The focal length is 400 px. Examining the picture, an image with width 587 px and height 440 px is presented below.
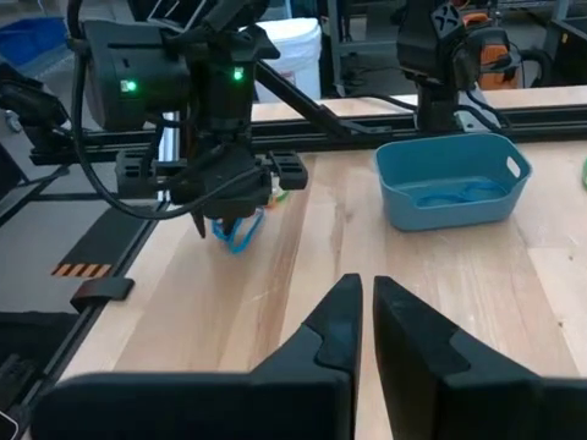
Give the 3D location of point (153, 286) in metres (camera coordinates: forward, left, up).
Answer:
(0.419, 0.142, -0.068)

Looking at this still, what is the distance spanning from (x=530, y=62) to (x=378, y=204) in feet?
6.990

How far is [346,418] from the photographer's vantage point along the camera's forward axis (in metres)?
0.037

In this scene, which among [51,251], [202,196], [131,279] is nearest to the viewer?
[202,196]

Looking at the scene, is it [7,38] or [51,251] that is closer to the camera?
[51,251]

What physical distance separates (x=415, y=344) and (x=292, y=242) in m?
0.369

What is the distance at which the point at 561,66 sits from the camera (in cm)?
185.2

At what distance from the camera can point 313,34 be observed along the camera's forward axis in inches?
81.16

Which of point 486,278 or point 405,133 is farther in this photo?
point 405,133

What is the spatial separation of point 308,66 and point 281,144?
1709 millimetres

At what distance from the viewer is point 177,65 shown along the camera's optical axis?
0.987 ft

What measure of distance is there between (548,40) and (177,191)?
92.48 inches

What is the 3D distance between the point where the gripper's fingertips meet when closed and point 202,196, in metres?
0.257

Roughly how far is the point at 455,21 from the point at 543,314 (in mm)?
346

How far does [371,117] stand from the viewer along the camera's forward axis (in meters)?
0.604

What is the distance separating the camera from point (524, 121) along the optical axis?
21.47 inches

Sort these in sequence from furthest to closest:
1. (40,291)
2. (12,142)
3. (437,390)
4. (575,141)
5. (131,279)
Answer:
(12,142) → (40,291) → (575,141) → (131,279) → (437,390)

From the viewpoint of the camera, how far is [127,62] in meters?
0.282

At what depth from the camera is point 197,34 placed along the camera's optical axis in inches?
11.61

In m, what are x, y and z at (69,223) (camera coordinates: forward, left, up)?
(2.013, 1.074, -0.015)

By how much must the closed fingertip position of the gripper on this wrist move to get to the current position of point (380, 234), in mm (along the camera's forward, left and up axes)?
(318, -74, 4)

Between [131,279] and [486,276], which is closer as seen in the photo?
[486,276]

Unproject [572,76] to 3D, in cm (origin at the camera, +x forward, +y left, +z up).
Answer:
(175.7, -133.3, 68.8)

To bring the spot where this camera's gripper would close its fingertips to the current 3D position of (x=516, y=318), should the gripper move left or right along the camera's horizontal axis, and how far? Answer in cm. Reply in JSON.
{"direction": "right", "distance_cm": 16.7}

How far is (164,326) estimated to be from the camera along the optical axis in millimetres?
375

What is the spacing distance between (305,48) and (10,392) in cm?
204.3

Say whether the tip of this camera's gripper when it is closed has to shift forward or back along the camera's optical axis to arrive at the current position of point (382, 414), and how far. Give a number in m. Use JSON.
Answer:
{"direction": "forward", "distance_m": 0.171}
